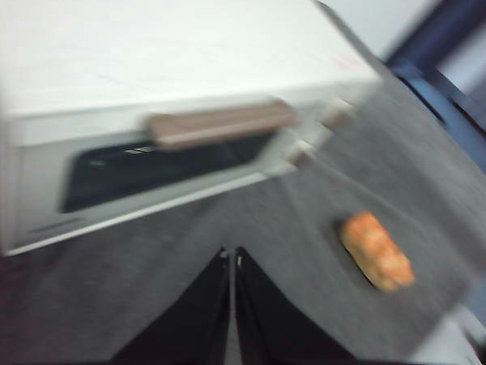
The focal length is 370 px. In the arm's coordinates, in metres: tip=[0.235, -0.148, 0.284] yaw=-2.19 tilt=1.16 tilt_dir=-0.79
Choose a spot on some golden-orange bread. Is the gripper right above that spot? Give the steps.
Golden-orange bread: pixel (376, 250)
Spot straight below the gripper: below the picture
Error right in the picture ~ 0.287 m
Error up in the picture ~ 0.197 m
Picture right, in the arm's axes = (cos(yaw), sin(yaw)) = (cos(-2.19), sin(-2.19)) = (-0.580, -0.814)
Picture up, in the arm's axes = (-sin(yaw), cos(yaw)) = (0.814, -0.580)
Move = error right * picture right + error up * picture up = 0.287 * (-0.580, -0.814) + 0.197 * (0.814, -0.580) = (-0.006, -0.348) m
New position = tip + move = (0.235, -0.148) + (-0.006, -0.348) = (0.229, -0.496) m
Length of the move = sqrt((-0.006)**2 + (-0.348)**2) = 0.348 m
Lined up (within 0.02 m)? 0.348 >= 0.02, so no
